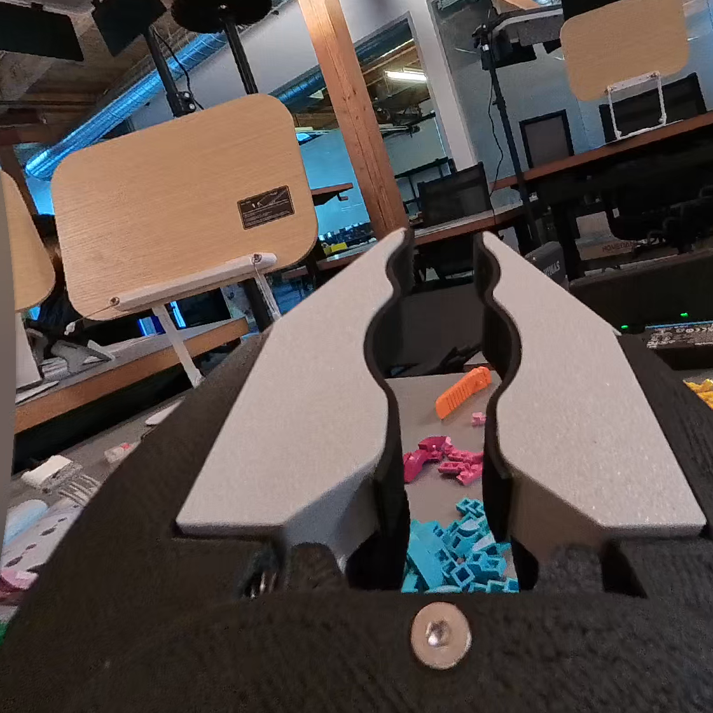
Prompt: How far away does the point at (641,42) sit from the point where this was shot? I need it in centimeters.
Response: Roughly 121.0 centimeters

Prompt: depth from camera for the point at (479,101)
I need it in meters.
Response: Roughly 3.807 meters

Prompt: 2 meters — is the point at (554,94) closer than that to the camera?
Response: No

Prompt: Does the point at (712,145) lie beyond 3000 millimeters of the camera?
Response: No

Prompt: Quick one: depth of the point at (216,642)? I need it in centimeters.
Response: Roughly 5.8 centimeters

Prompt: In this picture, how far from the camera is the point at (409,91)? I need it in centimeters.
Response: Roughly 447.0 centimeters

